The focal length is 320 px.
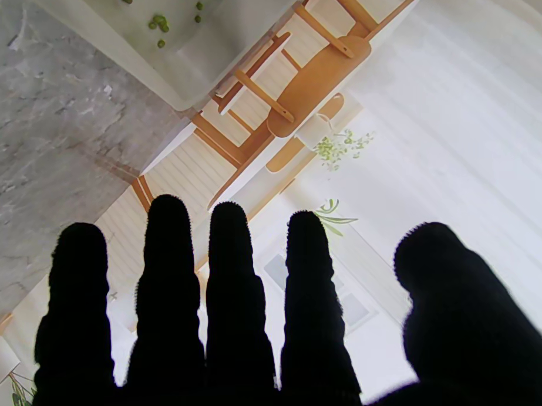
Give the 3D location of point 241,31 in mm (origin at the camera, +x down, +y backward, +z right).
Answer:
(-145, -271, -25)

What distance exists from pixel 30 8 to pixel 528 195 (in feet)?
1.716

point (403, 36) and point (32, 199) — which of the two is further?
point (403, 36)

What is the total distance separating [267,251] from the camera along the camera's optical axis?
490 millimetres

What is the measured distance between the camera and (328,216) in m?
0.468

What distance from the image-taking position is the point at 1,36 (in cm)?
13.5

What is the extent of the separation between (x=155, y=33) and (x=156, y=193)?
305mm

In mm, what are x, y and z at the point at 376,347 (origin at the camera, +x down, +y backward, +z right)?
(203, -459, 146)

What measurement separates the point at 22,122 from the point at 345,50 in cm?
41.2

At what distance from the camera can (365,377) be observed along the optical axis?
1.521ft

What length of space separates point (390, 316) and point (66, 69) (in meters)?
0.458

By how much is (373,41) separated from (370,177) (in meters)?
0.189

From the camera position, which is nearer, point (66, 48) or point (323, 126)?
point (66, 48)

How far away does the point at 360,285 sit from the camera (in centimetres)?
46.1

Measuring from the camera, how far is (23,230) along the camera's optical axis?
1.010 feet

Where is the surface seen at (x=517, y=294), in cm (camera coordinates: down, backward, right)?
(11.6, -42.4, 31.0)

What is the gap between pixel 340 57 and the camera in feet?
1.521

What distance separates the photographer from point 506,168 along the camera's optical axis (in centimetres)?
42.8

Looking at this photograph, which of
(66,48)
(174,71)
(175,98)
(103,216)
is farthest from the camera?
(103,216)

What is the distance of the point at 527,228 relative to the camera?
423 mm

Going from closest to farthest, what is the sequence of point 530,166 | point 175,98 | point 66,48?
point 66,48 → point 175,98 → point 530,166

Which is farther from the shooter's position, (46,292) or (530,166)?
(46,292)

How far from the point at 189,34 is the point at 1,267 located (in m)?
0.327
